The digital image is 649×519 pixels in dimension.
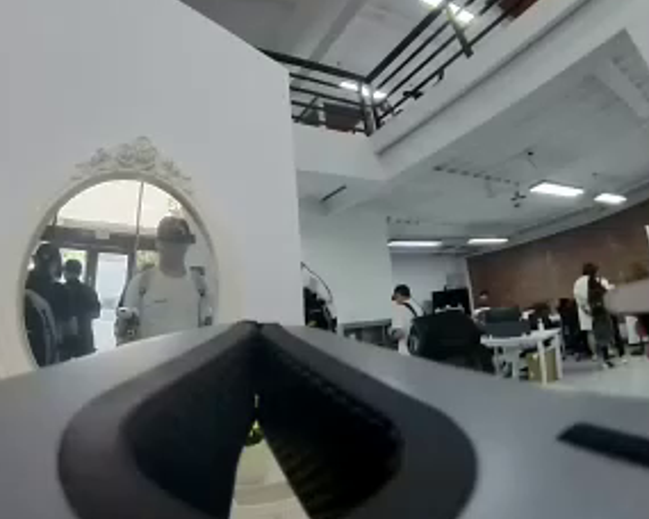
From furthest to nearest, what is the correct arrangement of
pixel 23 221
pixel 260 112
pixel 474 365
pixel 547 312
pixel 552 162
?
pixel 547 312
pixel 552 162
pixel 474 365
pixel 260 112
pixel 23 221

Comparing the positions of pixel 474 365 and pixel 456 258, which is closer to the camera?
pixel 474 365

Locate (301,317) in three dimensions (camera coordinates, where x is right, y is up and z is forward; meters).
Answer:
(-0.060, -0.159, 0.971)

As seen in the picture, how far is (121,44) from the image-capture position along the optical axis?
2.488 feet

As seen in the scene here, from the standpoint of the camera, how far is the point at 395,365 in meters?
0.093

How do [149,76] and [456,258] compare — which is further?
[456,258]

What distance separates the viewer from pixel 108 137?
2.375 ft

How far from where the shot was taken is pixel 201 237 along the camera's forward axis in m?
0.824

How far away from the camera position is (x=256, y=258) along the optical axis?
917mm

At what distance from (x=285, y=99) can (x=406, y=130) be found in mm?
2188

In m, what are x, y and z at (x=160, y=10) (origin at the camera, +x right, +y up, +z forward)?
(-0.522, 0.806, 0.839)

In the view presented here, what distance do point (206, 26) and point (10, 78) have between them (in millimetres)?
659

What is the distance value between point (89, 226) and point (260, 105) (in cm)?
63.4

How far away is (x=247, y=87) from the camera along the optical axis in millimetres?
982

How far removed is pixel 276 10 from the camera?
4.243 meters

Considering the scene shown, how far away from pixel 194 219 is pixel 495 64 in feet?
7.837

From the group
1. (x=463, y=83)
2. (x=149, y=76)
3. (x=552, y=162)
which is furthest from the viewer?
(x=552, y=162)

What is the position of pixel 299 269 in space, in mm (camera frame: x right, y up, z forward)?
(-69, -30, 988)

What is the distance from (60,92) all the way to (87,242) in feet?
1.381

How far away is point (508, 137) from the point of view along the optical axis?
3269mm

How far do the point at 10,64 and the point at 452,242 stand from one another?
597.5 cm

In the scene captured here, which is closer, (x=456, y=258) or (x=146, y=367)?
(x=146, y=367)

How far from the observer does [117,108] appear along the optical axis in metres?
0.741
